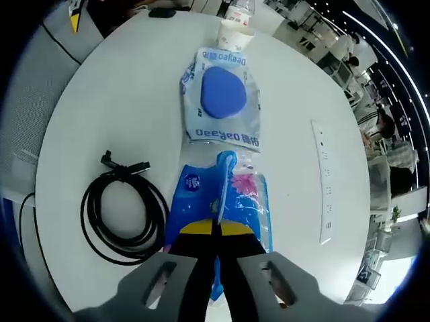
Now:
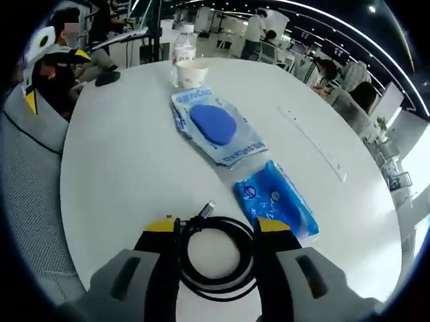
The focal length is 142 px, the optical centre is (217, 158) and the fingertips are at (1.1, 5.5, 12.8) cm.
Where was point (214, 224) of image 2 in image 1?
[138, 185]
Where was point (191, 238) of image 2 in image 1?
[111, 184]
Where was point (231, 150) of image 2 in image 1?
[212, 127]
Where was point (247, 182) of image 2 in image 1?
[197, 170]
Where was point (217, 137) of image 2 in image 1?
[211, 106]
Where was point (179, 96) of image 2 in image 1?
[207, 52]
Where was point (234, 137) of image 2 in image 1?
[230, 117]
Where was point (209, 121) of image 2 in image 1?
[217, 88]
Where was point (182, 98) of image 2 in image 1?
[209, 54]
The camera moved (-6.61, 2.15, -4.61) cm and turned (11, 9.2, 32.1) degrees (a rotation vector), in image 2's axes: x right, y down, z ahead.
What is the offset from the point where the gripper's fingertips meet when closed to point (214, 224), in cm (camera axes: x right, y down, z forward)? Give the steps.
In image 1: (138, 185)
Lens distortion: too large to triangulate
Depth ≈ 15.6 cm
Right of the camera ≈ -0.3 cm
Down from the camera ≈ 7.9 cm
Offset = (right, down, depth) − fingertips = (-0.3, 7.9, 15.6) − (1.1, 5.5, 12.8) = (-1.4, 2.4, 2.8) cm
If I closed now, would that point be between the fingertips? no
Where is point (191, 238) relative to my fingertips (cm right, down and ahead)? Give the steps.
In image 1: (111, 184)
Lens distortion: too large to triangulate
Depth ≈ 14.9 cm
Right of the camera ≈ -3.0 cm
Down from the camera ≈ 9.7 cm
Offset = (right, down, depth) − fingertips = (-3.0, 9.7, 14.9) − (1.1, 5.5, 12.8) = (-4.1, 4.2, 2.1) cm
If I closed now, would that point be between the fingertips? no
